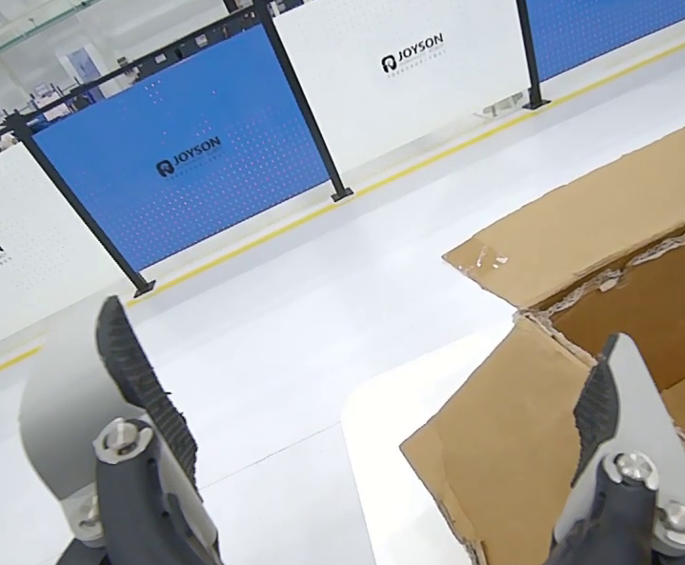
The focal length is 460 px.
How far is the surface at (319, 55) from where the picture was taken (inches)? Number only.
102.8
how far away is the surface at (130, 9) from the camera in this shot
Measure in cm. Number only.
819.2
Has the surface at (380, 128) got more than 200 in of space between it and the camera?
No
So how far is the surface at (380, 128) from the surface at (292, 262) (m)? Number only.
1.045
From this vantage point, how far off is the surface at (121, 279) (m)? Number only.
2.985
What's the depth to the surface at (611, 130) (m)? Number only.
2.288
